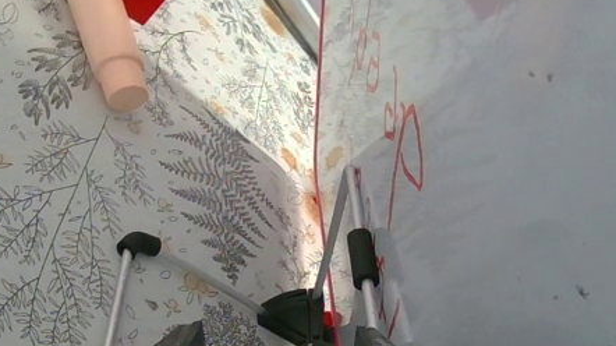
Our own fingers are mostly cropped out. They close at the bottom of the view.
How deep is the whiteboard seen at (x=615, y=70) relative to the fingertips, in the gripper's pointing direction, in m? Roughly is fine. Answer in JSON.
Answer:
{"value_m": 0.01}
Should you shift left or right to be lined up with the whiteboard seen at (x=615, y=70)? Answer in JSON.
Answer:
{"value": "right"}
